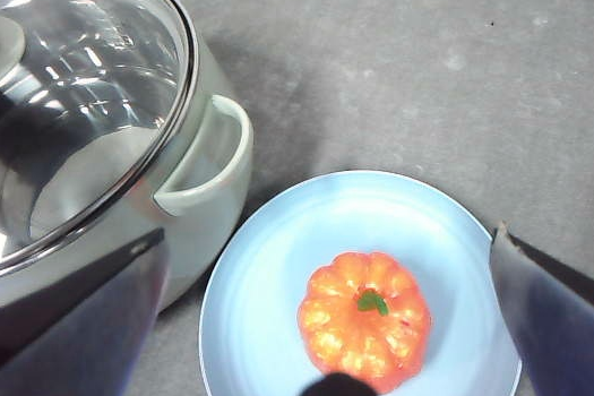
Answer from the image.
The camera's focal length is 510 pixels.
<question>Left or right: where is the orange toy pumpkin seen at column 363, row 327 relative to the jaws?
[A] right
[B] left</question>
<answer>A</answer>
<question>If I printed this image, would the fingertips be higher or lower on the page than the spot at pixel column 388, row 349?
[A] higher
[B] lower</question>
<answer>A</answer>
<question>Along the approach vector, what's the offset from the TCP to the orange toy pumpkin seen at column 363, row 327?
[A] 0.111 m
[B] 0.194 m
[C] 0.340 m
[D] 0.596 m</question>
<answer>A</answer>
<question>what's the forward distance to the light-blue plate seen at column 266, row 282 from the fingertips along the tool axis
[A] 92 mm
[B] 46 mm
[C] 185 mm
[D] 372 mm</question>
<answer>C</answer>
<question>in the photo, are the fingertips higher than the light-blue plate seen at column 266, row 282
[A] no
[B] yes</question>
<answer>B</answer>
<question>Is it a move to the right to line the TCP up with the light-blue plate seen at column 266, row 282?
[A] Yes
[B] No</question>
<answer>B</answer>
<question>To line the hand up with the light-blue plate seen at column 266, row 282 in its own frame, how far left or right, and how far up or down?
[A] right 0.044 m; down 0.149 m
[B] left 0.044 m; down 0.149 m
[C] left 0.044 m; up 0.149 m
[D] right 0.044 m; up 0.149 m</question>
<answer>B</answer>
